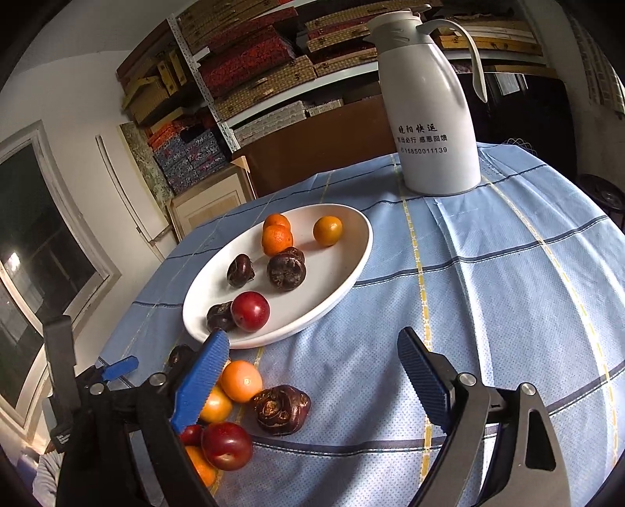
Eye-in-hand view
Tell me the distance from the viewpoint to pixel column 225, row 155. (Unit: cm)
about 123.2 cm
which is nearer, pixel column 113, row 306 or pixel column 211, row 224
pixel column 211, row 224
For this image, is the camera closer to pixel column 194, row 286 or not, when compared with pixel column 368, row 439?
no
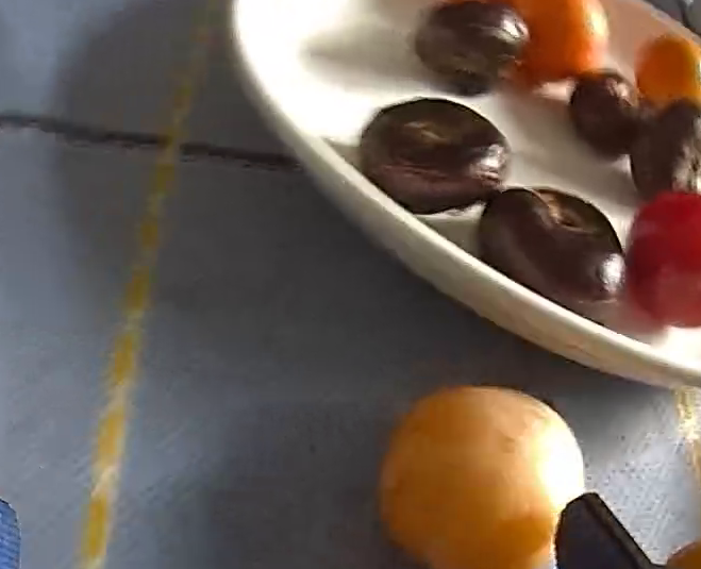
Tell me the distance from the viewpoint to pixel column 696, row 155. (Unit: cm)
about 20.7 cm
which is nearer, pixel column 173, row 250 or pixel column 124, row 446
pixel column 124, row 446
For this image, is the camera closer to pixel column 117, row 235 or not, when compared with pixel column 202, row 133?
yes
